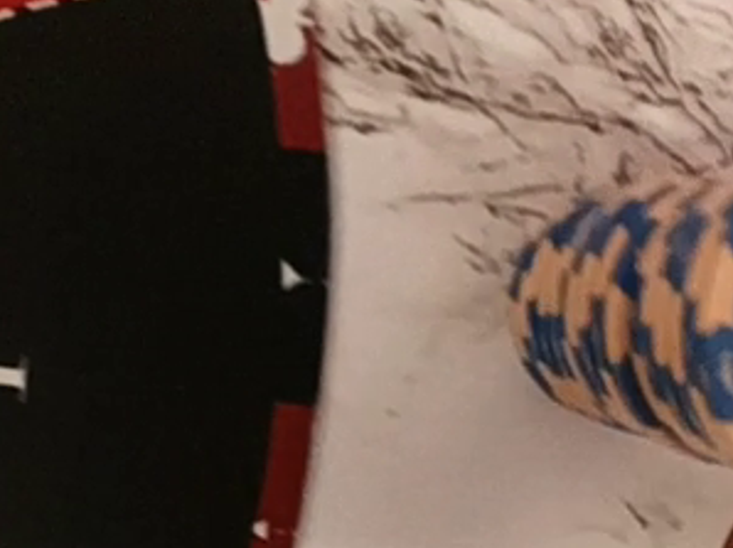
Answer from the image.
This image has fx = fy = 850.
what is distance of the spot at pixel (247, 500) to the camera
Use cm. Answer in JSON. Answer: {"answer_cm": 13.5}
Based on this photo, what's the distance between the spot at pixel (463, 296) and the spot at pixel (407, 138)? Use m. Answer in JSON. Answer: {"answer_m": 0.028}
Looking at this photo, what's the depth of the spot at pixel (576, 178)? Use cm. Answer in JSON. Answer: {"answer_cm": 14.8}
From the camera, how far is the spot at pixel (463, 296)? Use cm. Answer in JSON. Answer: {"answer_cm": 14.4}
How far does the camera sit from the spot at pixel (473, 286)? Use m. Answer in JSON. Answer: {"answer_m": 0.144}
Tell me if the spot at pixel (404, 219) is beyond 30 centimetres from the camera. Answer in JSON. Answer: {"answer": false}
